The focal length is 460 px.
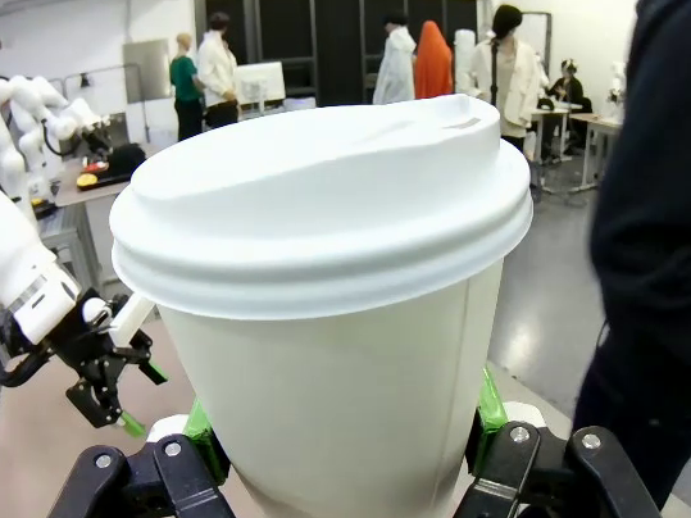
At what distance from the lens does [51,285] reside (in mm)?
429

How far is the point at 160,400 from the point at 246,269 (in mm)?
720

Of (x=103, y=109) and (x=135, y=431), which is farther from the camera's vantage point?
(x=103, y=109)

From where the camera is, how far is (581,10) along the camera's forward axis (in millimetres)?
5649

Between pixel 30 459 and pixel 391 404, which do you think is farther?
pixel 30 459

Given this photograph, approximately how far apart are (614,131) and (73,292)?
4.661m

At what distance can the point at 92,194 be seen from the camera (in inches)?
70.73

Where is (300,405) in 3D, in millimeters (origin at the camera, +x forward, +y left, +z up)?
(81, 8, -26)

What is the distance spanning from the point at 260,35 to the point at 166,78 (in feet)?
4.854

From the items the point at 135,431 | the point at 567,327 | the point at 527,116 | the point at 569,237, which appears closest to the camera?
the point at 135,431

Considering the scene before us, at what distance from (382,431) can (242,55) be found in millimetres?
6772

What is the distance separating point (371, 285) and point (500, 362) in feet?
7.614

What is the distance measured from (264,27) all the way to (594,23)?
4820 mm

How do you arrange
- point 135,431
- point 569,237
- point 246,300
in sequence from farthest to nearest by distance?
point 569,237 → point 135,431 → point 246,300

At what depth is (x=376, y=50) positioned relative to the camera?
6928 millimetres

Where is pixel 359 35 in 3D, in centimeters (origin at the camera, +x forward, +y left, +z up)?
(676.5, -23.3, 350.3)

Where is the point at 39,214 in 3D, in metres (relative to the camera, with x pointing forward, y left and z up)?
(2.065, 1.595, 0.226)

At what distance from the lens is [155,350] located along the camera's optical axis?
0.812m

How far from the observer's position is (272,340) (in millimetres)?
73

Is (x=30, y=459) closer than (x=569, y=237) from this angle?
Yes

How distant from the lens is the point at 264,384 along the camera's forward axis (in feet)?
0.259

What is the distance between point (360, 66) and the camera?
697.6 centimetres

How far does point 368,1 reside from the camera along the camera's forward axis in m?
6.605
